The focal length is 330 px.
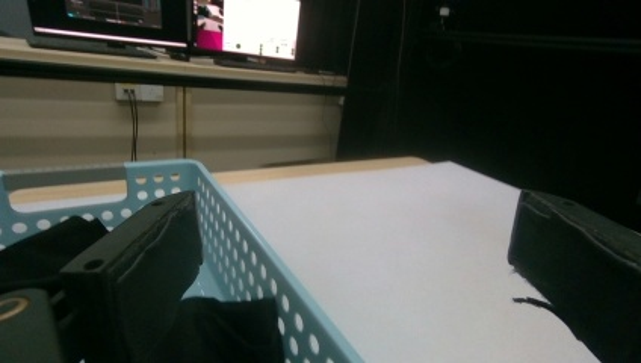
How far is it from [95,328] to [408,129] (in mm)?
1598

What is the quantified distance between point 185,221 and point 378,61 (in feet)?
5.18

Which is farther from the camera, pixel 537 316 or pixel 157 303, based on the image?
pixel 537 316

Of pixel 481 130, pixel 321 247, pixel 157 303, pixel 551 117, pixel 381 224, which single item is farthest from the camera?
pixel 481 130

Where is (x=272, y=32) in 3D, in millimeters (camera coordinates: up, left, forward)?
(829, 266, 1818)

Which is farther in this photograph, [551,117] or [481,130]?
[481,130]

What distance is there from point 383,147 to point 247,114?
70.4 cm

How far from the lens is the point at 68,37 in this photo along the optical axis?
140.8cm

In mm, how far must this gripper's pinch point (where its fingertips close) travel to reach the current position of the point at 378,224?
332

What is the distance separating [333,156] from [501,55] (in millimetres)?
1074

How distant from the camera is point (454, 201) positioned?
54.6cm

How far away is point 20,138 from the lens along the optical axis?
1125 millimetres

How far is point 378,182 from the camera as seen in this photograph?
576 mm

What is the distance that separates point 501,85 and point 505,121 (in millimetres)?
129

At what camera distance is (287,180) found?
1.718ft

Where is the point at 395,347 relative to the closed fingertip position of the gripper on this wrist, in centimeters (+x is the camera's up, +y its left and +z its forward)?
(-12.0, -4.8, 13.9)

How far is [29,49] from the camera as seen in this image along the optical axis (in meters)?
1.15

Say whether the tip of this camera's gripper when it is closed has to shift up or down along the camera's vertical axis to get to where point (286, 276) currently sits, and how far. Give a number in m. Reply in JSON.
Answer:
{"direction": "down", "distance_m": 0.044}

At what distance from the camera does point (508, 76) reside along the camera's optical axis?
3.515 ft

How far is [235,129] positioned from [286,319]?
1504 millimetres

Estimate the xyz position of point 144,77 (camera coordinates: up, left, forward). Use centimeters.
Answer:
(31.2, 53.0, 98.0)

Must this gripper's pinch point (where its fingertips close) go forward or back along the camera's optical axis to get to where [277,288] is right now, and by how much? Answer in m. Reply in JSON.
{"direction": "forward", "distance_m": 0.071}

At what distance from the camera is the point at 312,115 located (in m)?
1.79

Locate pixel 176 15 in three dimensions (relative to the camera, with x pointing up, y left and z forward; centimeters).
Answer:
(80.3, 70.0, 157.7)

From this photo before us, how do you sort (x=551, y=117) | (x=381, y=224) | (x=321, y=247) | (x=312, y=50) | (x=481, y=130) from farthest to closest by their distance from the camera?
(x=312, y=50) → (x=481, y=130) → (x=551, y=117) → (x=381, y=224) → (x=321, y=247)

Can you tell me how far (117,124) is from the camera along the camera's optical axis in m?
1.28
